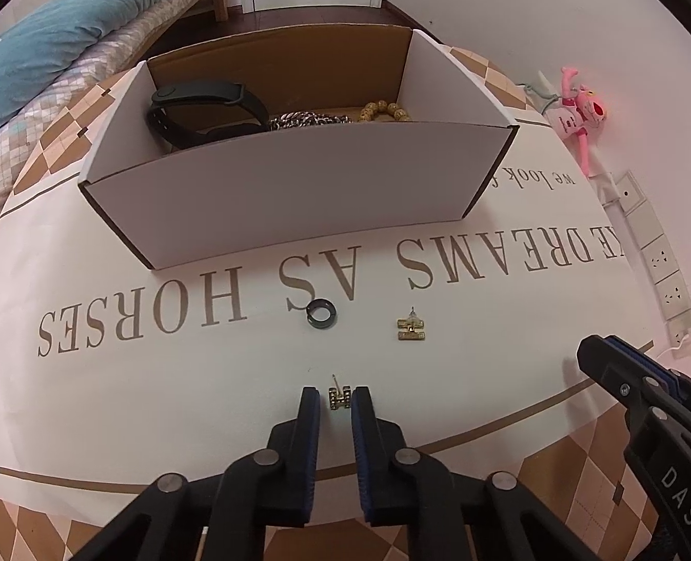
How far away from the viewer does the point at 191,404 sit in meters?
0.119

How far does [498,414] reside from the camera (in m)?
0.128

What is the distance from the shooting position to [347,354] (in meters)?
0.136

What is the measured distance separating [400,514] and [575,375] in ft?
0.468

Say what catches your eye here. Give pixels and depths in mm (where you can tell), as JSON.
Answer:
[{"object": "printed tablecloth", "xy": [126, 376], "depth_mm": 121}, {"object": "white cardboard box", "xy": [300, 192], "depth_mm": 125}, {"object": "silver chain", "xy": [311, 118]}, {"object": "small gold earring", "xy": [340, 398], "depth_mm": 127}, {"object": "black wristband", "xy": [208, 104]}]

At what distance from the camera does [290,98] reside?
194 millimetres

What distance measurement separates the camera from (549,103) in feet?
1.931

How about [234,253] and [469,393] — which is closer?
[469,393]

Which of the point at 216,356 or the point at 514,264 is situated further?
the point at 514,264

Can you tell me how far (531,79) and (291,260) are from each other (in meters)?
1.003

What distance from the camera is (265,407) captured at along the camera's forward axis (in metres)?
0.122

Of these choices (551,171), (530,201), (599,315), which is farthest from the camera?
(551,171)

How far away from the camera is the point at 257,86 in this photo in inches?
7.01

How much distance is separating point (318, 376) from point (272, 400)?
0.074ft

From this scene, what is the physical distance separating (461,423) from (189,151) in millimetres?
155

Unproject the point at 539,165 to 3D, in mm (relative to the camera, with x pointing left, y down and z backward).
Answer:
(-161, -100, -214)

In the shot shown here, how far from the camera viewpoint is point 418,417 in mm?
125

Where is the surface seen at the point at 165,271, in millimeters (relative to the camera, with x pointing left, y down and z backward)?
(94, -7, -147)
